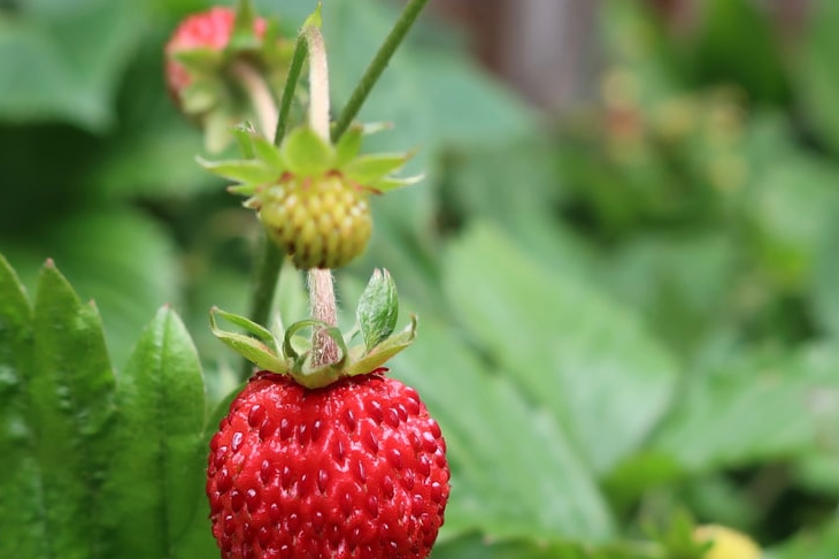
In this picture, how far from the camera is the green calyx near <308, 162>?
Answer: ~3.1 inches
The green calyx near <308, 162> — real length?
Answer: ~0.4 inches
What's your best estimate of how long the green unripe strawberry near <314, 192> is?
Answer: ~0.4 inches
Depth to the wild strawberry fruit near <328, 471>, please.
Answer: ~3.2 inches
